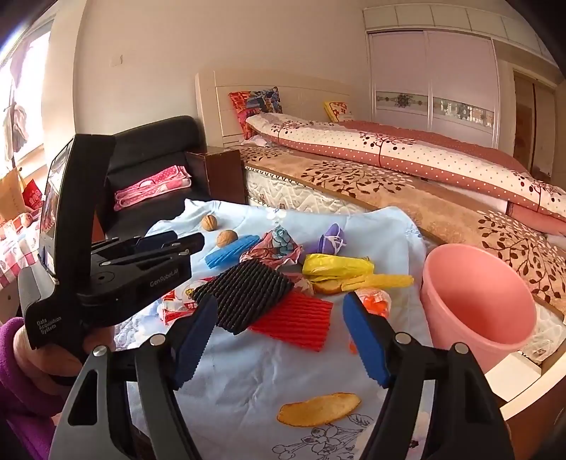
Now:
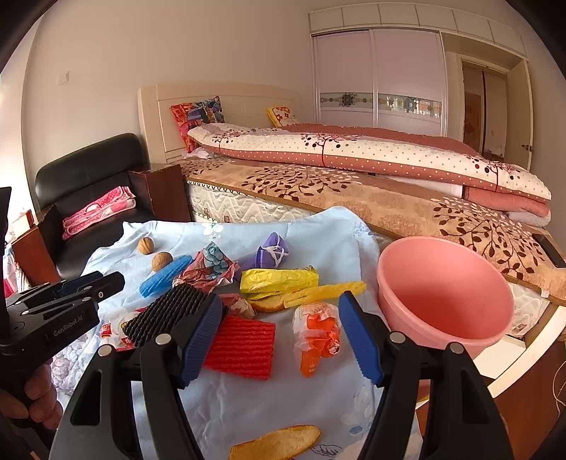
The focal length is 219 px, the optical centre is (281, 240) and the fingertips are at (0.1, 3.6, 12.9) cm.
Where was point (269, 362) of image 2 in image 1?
[324, 336]
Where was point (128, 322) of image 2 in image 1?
[196, 289]
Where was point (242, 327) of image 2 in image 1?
[302, 302]
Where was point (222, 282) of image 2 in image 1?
[287, 262]
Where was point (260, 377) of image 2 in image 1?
[314, 348]
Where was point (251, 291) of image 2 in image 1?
[312, 273]
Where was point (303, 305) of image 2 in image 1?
[360, 289]
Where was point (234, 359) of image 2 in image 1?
[292, 330]
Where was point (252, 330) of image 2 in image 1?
[311, 306]
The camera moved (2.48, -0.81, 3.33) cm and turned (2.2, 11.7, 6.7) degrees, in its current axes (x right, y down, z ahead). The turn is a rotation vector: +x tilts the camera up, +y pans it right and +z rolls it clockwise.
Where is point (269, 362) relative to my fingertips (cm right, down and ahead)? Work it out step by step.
In image 1: (324, 336)
Lens distortion: too large to triangulate
Depth ≈ 17.1 cm
Right of the camera ≈ -1.1 cm
Down from the camera ≈ 10.8 cm
From the fingertips = (right, down, depth) - fingertips = (-1.1, 10.8, 17.1) - (0.1, 3.6, 12.9) = (-1.2, 7.2, 4.2) cm
Between the fingers? no
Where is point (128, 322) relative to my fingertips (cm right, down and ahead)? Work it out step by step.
In image 1: (196, 289)
Lens distortion: too large to triangulate
Depth ≈ 17.7 cm
Right of the camera ≈ -16.1 cm
Down from the camera ≈ 8.7 cm
From the fingertips = (right, down, depth) - fingertips = (-16.1, 8.7, 17.7) - (0.1, 3.6, 12.9) = (-16.2, 5.1, 4.8) cm
Between the fingers? no
